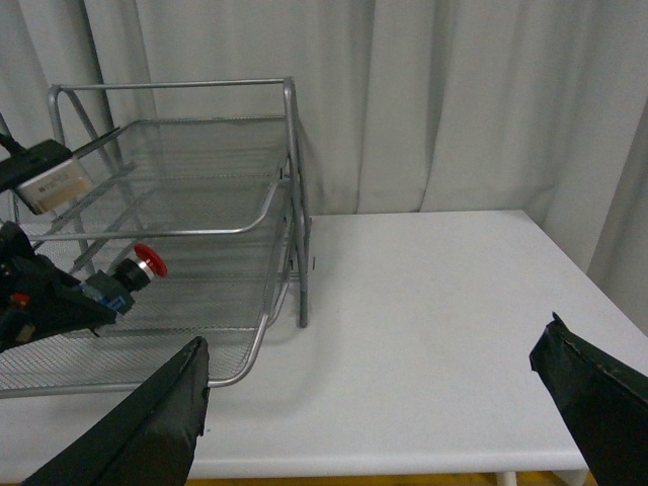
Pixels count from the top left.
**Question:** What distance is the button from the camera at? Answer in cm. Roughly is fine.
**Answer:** 32 cm.

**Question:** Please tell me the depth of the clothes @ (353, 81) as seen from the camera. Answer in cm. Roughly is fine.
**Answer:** The camera can't see the clothes from here.

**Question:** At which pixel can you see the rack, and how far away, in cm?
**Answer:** (294, 153), 45 cm

